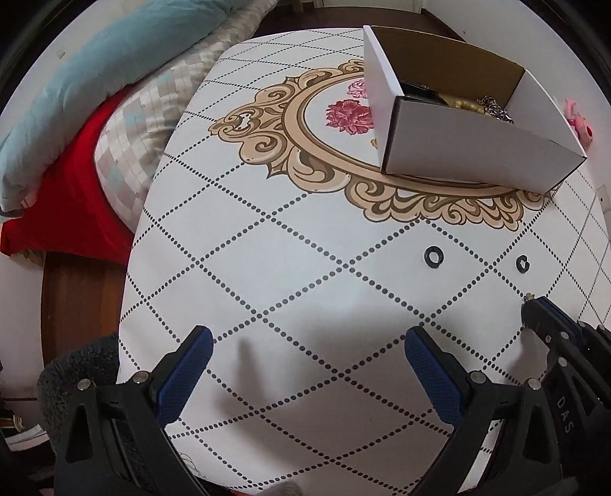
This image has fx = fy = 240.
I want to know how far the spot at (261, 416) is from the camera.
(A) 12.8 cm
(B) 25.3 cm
A
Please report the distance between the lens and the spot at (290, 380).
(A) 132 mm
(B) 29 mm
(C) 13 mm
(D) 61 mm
A
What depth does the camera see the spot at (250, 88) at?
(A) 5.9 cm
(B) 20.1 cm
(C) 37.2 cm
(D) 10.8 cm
B
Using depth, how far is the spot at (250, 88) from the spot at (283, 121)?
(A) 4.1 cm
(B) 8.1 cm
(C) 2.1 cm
B
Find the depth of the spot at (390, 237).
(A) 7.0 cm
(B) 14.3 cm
B
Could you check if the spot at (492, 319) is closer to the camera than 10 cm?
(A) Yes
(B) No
B
